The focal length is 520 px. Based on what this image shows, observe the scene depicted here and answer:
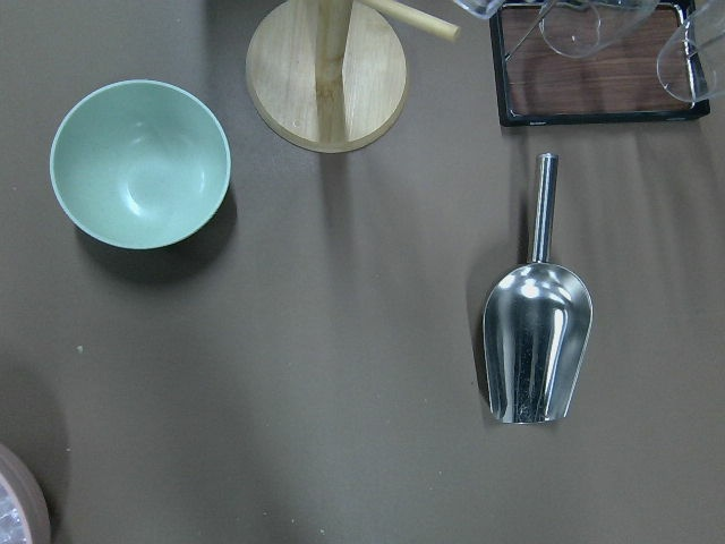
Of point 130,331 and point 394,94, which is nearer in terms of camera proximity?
point 130,331

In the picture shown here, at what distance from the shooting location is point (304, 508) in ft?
1.463

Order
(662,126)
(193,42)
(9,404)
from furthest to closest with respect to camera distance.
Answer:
1. (662,126)
2. (193,42)
3. (9,404)

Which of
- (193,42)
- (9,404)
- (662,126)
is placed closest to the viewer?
(9,404)

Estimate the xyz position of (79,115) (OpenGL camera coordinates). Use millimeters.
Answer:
(-220, 120, -405)

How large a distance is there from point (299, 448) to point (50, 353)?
0.730 ft

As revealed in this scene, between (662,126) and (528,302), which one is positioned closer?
(528,302)

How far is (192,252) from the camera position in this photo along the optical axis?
0.457 metres

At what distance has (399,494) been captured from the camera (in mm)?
456

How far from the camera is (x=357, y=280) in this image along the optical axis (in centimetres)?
47.2

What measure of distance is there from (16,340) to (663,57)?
64.1cm

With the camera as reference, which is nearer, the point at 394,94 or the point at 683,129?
the point at 394,94

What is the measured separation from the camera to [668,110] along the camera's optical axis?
0.519 meters

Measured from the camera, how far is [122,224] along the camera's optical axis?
1.410ft

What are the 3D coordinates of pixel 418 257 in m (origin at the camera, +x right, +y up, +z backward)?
(0.050, 0.011, -0.480)

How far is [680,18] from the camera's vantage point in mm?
532

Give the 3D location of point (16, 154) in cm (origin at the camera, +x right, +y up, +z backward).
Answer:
(-29.8, 9.9, -44.7)

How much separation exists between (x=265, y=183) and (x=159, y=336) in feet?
0.530

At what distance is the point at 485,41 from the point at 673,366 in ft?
1.187

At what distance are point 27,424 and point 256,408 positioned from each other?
18.4 centimetres

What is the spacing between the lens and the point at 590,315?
0.452m

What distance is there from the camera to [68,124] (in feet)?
1.316

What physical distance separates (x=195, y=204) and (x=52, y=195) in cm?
12.3
